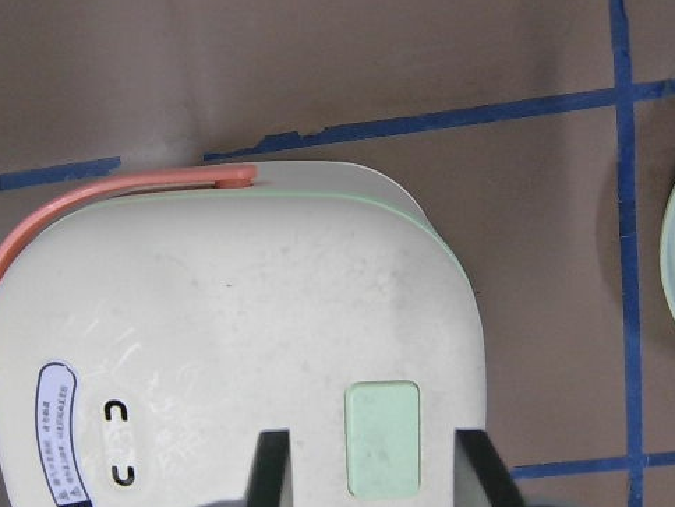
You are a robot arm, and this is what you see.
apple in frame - 0.
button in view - 1.
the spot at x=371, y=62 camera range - 36.9 centimetres.
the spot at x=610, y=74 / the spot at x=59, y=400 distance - 32.8 centimetres.
